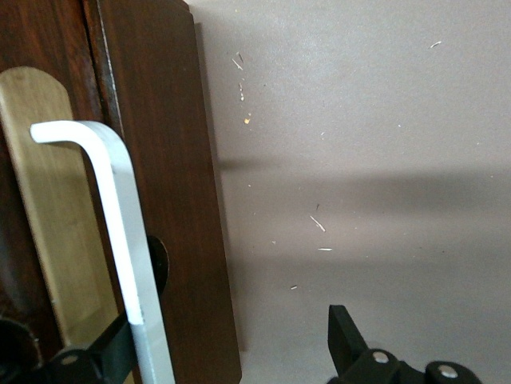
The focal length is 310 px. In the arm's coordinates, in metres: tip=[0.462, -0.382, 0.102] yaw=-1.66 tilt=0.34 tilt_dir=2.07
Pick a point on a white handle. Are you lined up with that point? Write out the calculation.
White handle: pixel (105, 148)
Spot straight below the gripper: (282, 234)
Error right in the image ~ -0.036 m
Error up in the image ~ 0.090 m
Image right, in the arm's axes = (cos(yaw), sin(yaw)) = (cos(-1.66), sin(-1.66)) = (-0.089, -0.996)
Image up, in the arm's axes = (-sin(yaw), cos(yaw)) = (0.996, -0.089)
Move = error right * image right + error up * image up = -0.036 * (-0.089, -0.996) + 0.090 * (0.996, -0.089) = (0.093, 0.028) m
New position = tip + move = (0.462, -0.382) + (0.093, 0.028) = (0.555, -0.354) m
Length of the move = sqrt(0.093**2 + 0.028**2) = 0.097 m
Lined up (within 0.02 m)? 0.097 >= 0.02, so no
